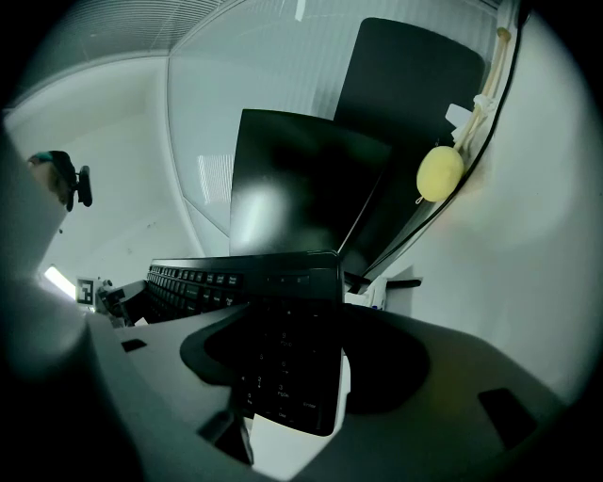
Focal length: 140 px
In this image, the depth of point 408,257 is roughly 22.1 cm.
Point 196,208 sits 111.5 cm from the camera.
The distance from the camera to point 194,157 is 73.7 cm.
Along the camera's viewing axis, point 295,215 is 29.6 cm out.
